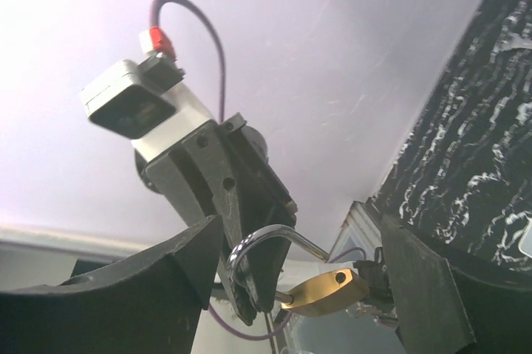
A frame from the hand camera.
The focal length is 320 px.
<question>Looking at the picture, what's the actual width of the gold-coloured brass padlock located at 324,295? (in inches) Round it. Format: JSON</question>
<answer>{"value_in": 1}</answer>
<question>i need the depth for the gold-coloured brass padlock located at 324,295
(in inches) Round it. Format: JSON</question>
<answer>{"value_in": 8}</answer>
